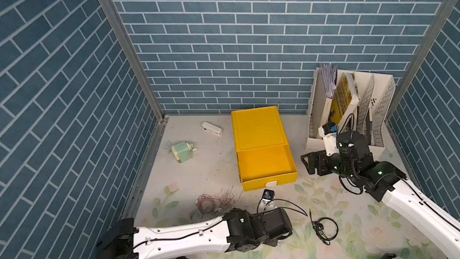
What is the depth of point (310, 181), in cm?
99.3
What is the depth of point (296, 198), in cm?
94.6
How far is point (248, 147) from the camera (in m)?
0.829
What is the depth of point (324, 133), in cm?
68.6
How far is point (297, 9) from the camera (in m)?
0.877
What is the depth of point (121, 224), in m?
0.437
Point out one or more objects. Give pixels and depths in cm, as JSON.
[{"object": "white stapler", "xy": [207, 126], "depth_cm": 115.1}, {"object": "green manual pencil sharpener", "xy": [183, 151], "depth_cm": 99.7}]
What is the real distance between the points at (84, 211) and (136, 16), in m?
0.700
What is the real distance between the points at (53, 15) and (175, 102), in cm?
61.2
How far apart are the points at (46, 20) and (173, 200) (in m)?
0.672
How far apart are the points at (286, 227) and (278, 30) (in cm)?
72.3
